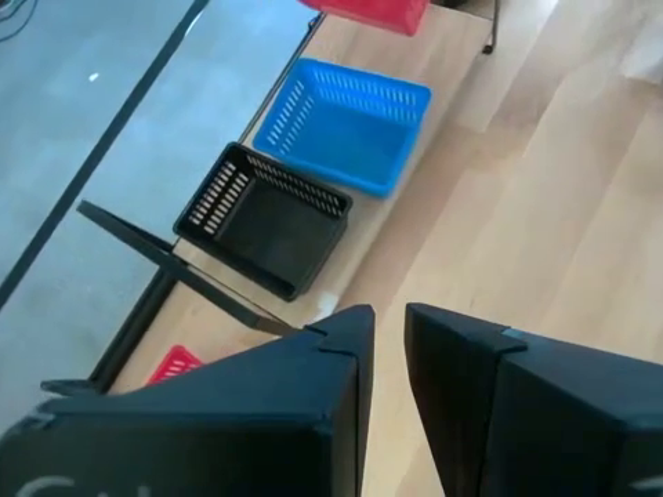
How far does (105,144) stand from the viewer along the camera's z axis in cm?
173.1

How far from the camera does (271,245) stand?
0.492 metres

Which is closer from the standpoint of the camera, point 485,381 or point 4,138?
point 485,381

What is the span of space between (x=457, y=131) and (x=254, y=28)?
59.73 inches

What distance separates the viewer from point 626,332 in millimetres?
424

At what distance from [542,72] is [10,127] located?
2.125 m

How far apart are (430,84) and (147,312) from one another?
42.9cm

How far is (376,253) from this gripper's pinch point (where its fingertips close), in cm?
40.2

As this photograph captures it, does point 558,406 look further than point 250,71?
No

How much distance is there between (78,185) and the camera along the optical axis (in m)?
1.680

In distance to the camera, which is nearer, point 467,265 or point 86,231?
point 467,265

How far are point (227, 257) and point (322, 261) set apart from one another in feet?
0.330

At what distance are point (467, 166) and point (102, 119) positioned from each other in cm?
171.3

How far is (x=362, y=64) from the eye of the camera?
55.9cm

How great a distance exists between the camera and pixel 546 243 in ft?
1.522

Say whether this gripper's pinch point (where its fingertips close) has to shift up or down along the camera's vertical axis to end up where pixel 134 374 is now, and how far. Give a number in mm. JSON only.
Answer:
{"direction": "down", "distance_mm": 129}

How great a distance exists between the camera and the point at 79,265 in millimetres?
1551

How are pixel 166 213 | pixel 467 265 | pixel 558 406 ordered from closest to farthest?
1. pixel 558 406
2. pixel 467 265
3. pixel 166 213

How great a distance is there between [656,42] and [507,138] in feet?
0.676

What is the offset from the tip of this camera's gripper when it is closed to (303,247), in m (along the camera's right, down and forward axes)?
(-0.043, -0.021, 0.373)

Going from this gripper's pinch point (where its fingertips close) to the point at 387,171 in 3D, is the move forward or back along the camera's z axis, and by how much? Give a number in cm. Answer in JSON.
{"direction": "forward", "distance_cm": 36.9}

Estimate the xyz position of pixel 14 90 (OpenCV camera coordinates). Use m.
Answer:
(-1.387, -0.693, 1.983)

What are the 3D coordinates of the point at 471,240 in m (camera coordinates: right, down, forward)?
(0.155, -0.008, 0.488)

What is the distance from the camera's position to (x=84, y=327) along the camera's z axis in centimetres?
145.2

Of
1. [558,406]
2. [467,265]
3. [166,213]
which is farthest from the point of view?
[166,213]

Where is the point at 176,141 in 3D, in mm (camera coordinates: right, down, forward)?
(-566, -391, 1649)

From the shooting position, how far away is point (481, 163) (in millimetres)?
508
